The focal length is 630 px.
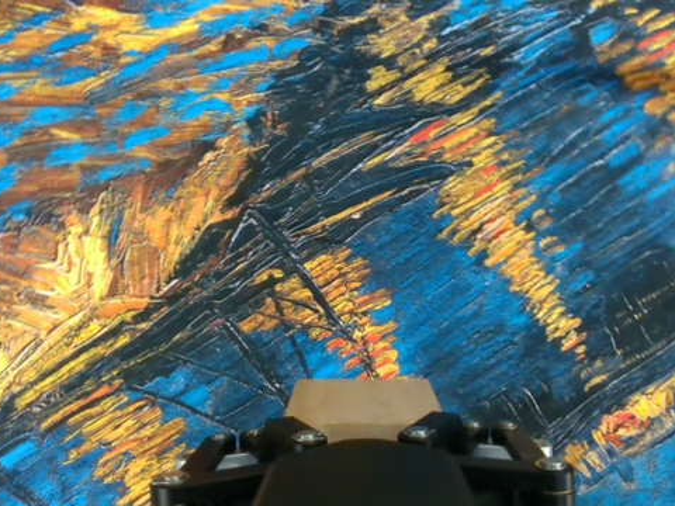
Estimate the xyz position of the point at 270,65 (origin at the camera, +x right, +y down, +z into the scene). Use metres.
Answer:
(-0.036, -0.101, 0.347)

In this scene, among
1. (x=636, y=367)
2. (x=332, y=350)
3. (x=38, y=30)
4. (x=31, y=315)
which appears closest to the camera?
(x=38, y=30)

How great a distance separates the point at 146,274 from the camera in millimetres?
355

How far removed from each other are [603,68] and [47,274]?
1.115ft

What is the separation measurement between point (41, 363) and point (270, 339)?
0.12 metres

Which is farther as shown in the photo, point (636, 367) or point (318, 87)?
point (636, 367)

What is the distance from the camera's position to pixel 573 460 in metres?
0.43

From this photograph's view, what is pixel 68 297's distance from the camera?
0.35m

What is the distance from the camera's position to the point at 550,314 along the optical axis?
406 mm

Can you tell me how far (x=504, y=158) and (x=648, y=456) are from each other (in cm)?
23.9

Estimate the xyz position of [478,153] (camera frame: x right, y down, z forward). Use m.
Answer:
(0.085, -0.060, 0.379)

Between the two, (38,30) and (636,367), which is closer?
(38,30)

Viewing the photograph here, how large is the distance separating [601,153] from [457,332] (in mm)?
143

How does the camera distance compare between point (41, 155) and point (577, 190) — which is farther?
point (577, 190)

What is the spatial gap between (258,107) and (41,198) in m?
0.12

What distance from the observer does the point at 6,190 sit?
0.34 metres

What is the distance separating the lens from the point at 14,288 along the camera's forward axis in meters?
0.34

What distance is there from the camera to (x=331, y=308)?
0.38m

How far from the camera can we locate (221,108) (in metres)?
0.35

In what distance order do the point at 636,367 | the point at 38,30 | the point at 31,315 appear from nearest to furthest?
the point at 38,30
the point at 31,315
the point at 636,367

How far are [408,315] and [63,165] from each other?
0.21m

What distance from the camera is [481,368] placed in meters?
0.40

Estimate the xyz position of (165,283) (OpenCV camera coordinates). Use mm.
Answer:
(-95, 17, 358)
